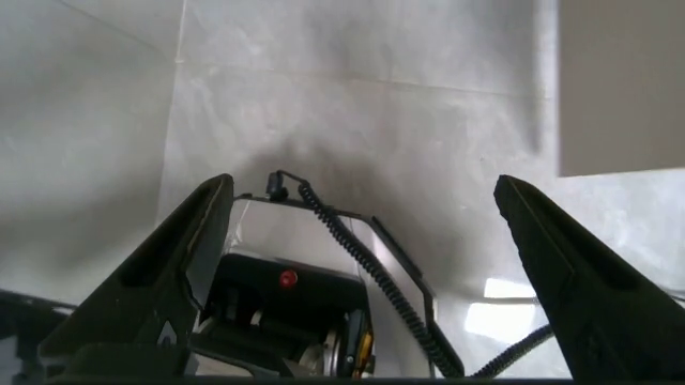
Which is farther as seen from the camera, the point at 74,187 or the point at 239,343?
the point at 74,187

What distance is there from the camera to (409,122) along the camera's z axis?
76.5 cm

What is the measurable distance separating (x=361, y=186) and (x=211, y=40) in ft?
1.723

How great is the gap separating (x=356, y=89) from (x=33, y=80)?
23.71 inches

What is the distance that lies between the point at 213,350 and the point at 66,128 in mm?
543

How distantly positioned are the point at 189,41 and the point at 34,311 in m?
0.683

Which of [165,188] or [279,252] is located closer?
[279,252]

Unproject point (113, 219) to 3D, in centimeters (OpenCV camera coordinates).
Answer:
(-51.8, 6.5, 80.2)

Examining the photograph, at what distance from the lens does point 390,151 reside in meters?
0.778

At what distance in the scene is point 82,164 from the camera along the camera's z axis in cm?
71.4

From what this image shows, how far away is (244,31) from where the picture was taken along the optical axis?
0.852 metres

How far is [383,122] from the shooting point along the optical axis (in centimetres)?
78.1

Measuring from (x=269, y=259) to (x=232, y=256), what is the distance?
70 mm

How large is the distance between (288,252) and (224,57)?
554 millimetres

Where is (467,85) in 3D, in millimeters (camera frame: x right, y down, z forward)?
(264, -221, 728)

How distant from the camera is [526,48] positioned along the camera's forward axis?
2.268 ft

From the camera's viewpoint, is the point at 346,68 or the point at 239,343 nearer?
the point at 239,343

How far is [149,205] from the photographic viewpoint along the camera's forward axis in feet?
2.892

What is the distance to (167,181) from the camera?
3.069 feet

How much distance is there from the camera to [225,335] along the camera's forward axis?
0.481 meters

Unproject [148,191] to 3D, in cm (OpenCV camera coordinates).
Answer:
(-47.6, 0.2, 87.0)
